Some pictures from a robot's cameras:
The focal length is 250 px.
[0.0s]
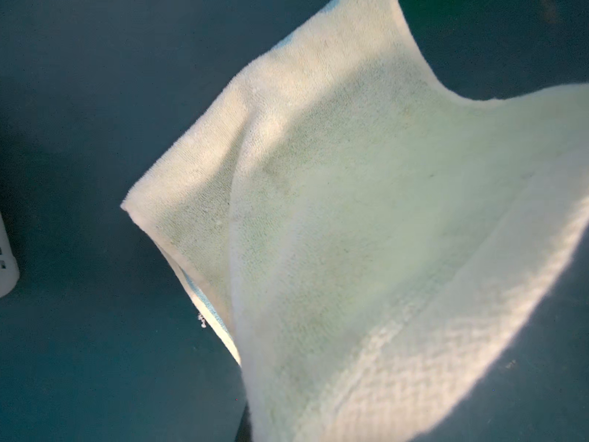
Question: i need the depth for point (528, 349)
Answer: 21.0 cm.

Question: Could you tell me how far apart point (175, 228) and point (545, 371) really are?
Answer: 30.7 cm.

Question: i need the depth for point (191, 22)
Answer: 20.5 cm.

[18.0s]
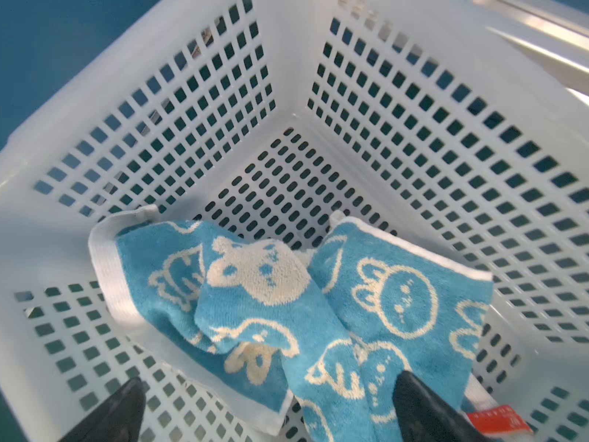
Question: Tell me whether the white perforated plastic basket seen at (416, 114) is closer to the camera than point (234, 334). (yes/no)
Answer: No.

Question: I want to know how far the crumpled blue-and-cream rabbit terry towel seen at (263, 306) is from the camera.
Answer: 15.3 cm.

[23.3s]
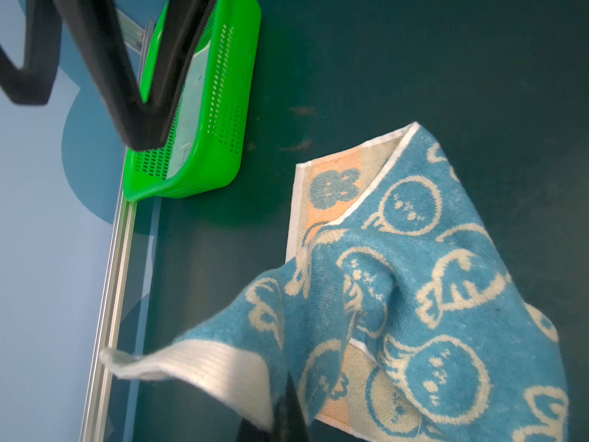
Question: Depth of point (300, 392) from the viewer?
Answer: 15.4 cm.

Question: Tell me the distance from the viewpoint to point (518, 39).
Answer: 21.8 cm.

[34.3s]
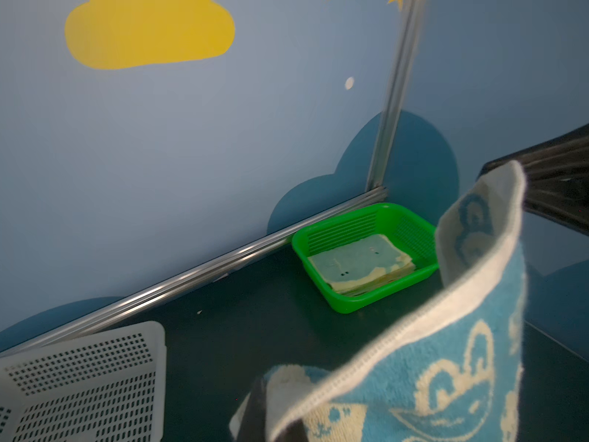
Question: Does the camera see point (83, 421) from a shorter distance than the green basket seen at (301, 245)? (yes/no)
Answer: Yes.

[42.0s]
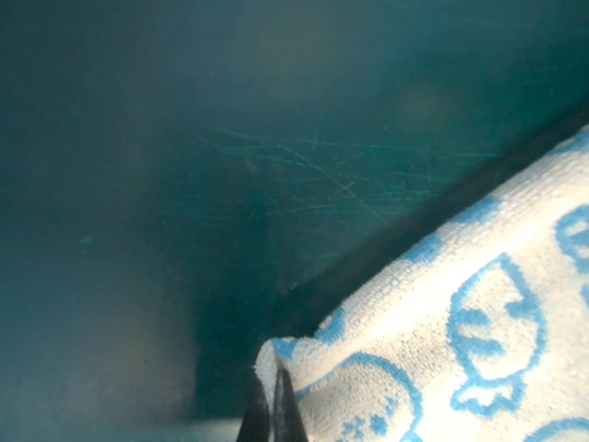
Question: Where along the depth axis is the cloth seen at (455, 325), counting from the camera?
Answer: 9.5 cm.

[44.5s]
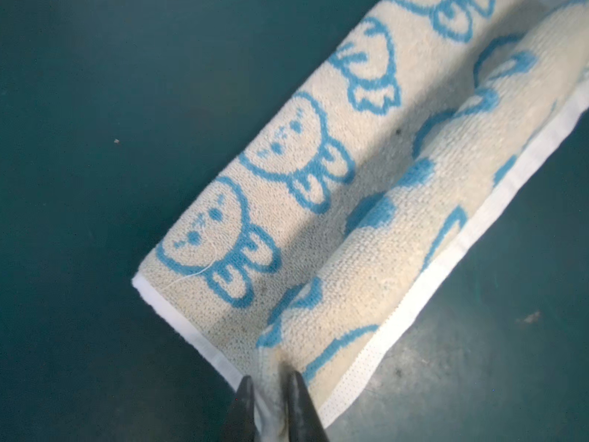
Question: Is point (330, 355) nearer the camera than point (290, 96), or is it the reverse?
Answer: Point (330, 355).

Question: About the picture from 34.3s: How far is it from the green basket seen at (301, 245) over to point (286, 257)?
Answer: 7.6 cm.

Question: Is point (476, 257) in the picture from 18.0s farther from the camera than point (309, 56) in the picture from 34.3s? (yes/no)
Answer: No.

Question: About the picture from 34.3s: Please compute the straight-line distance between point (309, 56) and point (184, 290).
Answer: 58.3 cm.

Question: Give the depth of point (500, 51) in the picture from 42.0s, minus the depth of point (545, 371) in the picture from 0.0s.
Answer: -11.3 cm.

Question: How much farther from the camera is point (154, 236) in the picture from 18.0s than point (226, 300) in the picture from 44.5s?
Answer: 4.2 cm.

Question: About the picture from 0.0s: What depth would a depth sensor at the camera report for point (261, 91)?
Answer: 18.9 cm.

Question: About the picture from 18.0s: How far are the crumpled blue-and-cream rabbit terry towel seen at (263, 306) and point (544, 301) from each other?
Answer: 19.4 cm.

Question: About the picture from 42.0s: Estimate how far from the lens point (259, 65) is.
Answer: 8.7 cm.

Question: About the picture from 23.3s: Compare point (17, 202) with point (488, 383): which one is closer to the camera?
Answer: Point (488, 383).

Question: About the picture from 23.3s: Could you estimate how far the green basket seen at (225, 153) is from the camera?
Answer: 33.3 cm.

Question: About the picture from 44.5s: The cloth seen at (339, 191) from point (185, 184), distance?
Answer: 9.1 cm.

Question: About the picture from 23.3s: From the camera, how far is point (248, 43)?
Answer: 37.6 cm.

